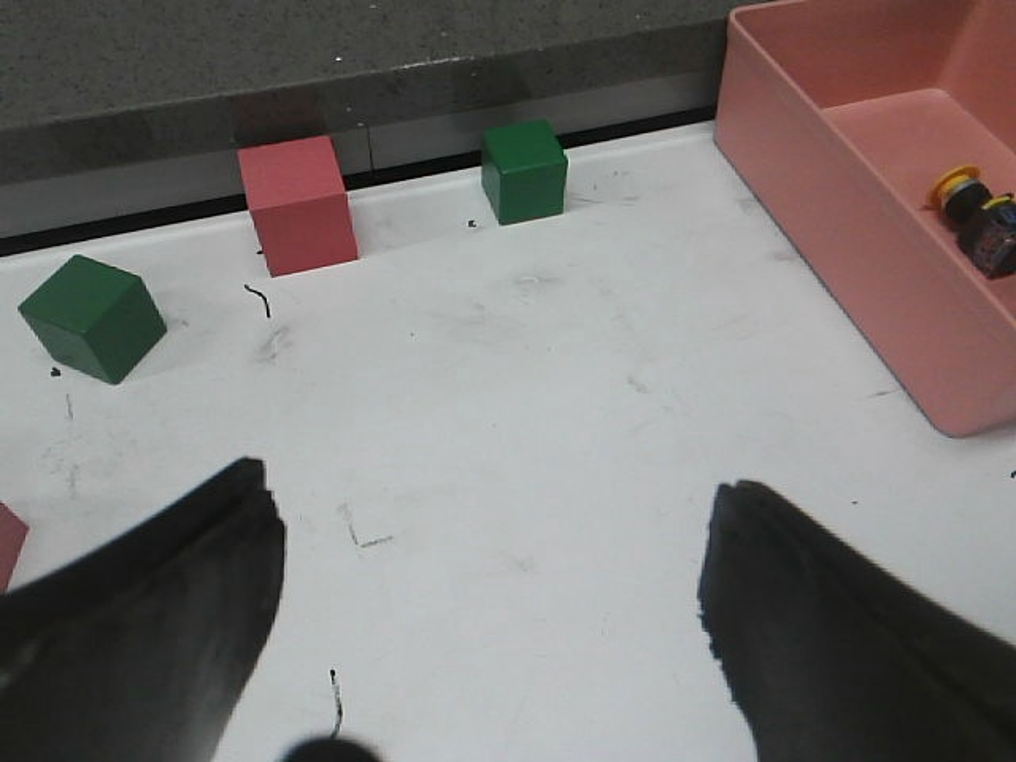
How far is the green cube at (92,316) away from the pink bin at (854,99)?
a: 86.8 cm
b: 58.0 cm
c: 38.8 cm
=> b
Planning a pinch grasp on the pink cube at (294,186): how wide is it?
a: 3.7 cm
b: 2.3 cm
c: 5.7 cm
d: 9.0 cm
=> c
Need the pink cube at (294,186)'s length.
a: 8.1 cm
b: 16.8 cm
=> a
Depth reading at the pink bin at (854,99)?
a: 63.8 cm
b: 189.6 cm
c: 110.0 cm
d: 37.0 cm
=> a
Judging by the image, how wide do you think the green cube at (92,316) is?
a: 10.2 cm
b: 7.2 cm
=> b
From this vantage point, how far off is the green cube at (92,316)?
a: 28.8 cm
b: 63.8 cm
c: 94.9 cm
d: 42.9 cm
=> d
